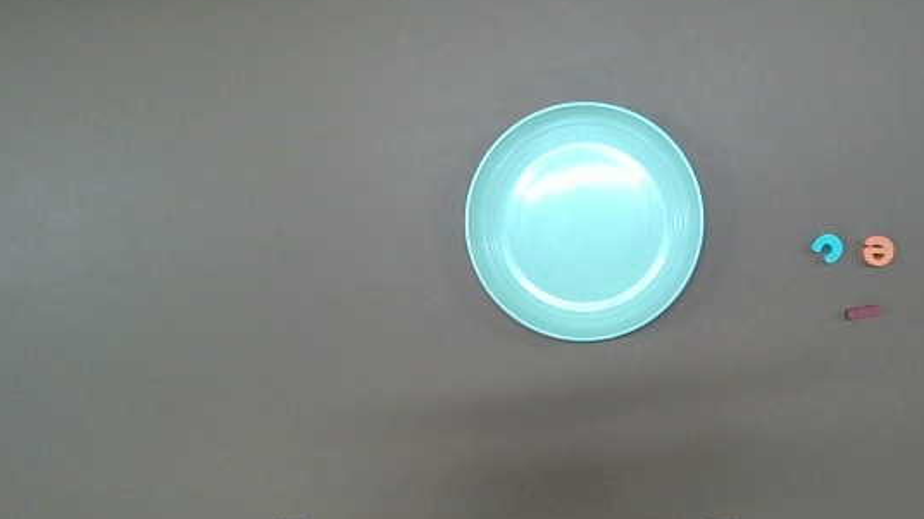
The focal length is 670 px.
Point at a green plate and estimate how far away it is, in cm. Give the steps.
Location: (585, 221)
Edge pixels: (584, 102), (584, 340)
Apparent span = 340 − 102 = 238 px
Actual span ≈ 19.8 cm
Depth = focal length × actual span ÷ apparent span = 670 × 19.8 ÷ 238 = 55.7 cm
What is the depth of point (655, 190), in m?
0.56
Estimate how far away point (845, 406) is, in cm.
57.7
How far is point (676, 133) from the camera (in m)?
0.57
